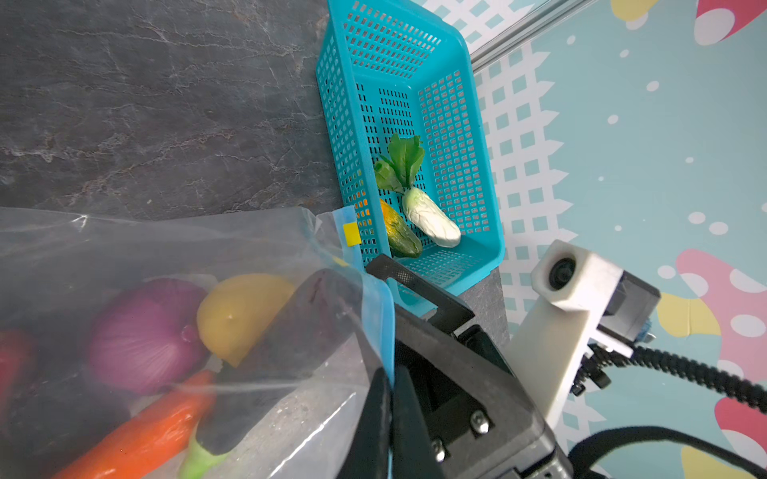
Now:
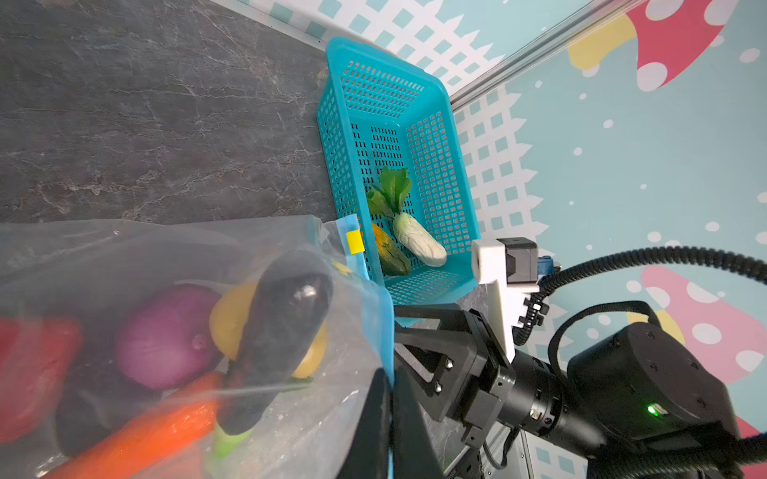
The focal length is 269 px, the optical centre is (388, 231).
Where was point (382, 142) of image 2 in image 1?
[391, 107]
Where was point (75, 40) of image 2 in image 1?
out of view
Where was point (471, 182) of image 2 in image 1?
[490, 154]
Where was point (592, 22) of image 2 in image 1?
out of view
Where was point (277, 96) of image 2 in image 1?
[269, 47]
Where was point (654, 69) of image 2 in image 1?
[718, 17]
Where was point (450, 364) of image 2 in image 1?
moved
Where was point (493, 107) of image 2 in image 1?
[515, 69]
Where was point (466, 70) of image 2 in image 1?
[487, 23]
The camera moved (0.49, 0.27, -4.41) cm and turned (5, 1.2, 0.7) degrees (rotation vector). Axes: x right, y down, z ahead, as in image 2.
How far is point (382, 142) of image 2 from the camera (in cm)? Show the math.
Same point in image 1: (391, 107)
Lens distortion: small, but non-square pixels can throw off triangulation
Depth: about 51.1 cm
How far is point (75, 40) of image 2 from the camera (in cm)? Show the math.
Same point in image 1: out of view, so can't triangulate
Depth: about 25.2 cm
